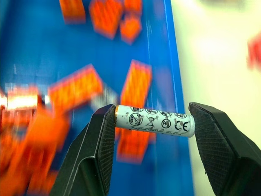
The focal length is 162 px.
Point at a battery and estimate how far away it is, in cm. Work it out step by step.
Pixel: (154, 121)
Edge pixels: (153, 132), (156, 110)
Span in pixels = √((156 - 153)² + (132 - 110)²) = 22 px
True span ≈ 1.3 cm
Distance = focal length · true span / span in pixels = 162 · 1.3 / 22 = 9.6 cm
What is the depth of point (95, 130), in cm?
6.9
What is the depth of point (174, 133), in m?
0.093
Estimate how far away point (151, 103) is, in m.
0.214
